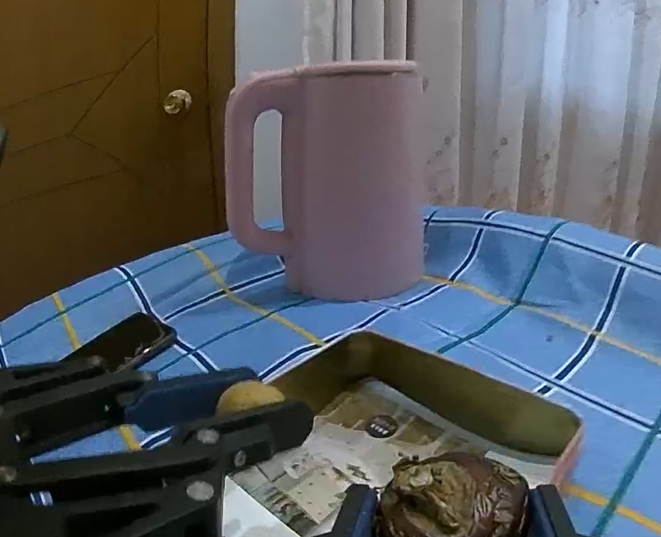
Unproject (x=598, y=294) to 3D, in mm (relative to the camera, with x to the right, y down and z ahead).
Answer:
(222, 15, 353)

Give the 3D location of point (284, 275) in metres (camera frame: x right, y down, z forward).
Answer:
(-0.045, 0.006, 0.474)

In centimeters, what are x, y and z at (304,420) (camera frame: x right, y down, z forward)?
(-1.0, 5.3, 16.4)

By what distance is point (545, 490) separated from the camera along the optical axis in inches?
3.65

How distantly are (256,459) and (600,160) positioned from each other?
4.038ft

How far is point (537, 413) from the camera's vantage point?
0.209 m

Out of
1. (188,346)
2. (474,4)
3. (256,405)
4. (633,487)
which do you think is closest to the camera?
(256,405)

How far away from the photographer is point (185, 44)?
97.2 centimetres

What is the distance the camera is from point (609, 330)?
0.328 meters

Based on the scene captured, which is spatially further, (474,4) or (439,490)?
(474,4)

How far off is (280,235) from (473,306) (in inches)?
7.36

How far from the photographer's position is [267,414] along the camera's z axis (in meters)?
0.152

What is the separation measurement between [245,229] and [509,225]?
0.825ft

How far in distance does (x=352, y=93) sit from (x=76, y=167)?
0.848 metres

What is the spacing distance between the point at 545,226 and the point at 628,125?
35.72 inches

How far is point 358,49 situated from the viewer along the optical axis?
36.14 inches

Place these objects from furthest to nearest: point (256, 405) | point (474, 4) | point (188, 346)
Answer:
point (474, 4) > point (188, 346) > point (256, 405)

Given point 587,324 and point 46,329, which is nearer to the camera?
point 587,324

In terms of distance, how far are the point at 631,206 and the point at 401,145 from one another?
106.2cm

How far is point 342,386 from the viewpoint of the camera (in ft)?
0.958

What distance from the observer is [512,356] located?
0.320m

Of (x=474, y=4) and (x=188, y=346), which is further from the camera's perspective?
(x=474, y=4)

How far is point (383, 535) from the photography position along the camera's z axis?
0.317 feet
